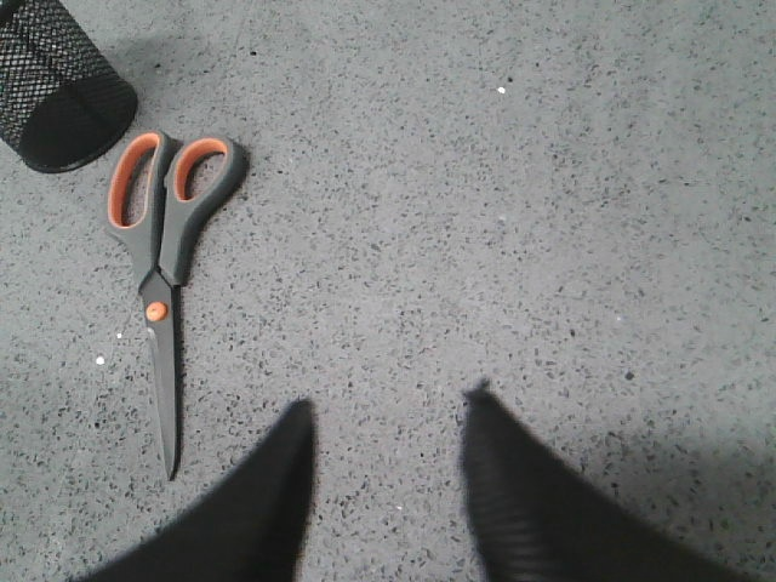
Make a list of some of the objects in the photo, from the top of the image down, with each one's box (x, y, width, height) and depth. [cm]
- black mesh pen holder: [0, 0, 137, 172], 35.2 cm
- orange and gray scissors: [108, 132, 139, 347], 31.3 cm

